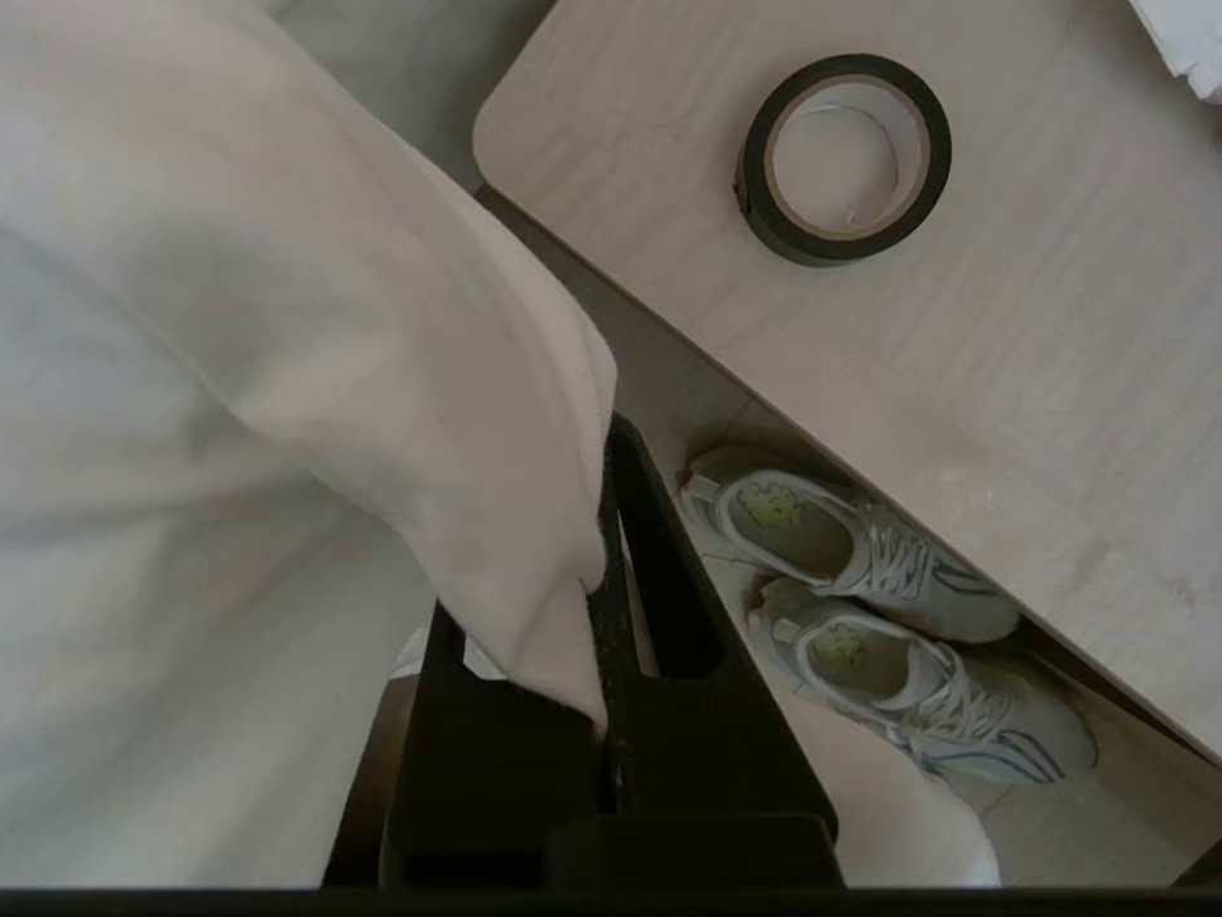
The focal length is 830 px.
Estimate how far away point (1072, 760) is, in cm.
80.1
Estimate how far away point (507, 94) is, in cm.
27.5
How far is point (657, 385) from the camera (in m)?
0.86
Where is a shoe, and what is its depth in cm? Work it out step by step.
Pixel: (807, 526)
Edge pixels: (690, 469), (1011, 630)
Apparent size = sqrt((1011 - 690)^2 + (630 - 469)^2) = 359 px
Actual size: about 35.5 cm
Distance = focal length * actual size / apparent size = 830 * 35.5 / 359 = 82.1 cm
